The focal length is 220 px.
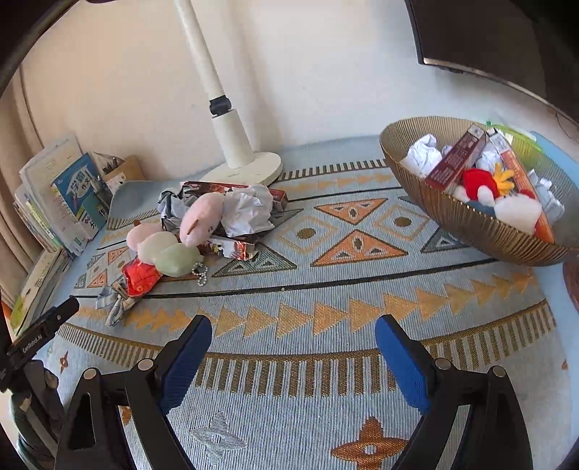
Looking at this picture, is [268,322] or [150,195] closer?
[268,322]

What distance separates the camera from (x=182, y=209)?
247mm

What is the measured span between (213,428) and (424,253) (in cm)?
22.1

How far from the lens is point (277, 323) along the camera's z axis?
166mm

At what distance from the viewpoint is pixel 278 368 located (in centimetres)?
14.0

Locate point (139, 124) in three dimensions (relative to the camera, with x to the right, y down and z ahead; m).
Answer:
(-0.348, -0.300, 0.353)

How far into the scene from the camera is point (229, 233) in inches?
8.32

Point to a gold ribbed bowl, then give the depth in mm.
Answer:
(470, 231), 116 mm

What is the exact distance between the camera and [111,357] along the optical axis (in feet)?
0.555

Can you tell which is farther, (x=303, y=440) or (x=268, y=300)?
(x=268, y=300)

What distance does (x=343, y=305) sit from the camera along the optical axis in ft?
0.534

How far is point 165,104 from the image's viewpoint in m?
0.327

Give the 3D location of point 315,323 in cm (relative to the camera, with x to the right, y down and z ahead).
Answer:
(1.7, 4.9, 15.8)

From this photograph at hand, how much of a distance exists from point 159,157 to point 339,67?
429 mm

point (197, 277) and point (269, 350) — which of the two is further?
point (197, 277)

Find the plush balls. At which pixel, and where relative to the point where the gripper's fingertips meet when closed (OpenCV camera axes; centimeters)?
(169, 252), offset (-12.6, -4.1, 7.4)

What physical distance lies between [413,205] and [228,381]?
24.8cm

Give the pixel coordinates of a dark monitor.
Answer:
[481,40]

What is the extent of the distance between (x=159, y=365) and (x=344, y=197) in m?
0.248

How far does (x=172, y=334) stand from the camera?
178mm
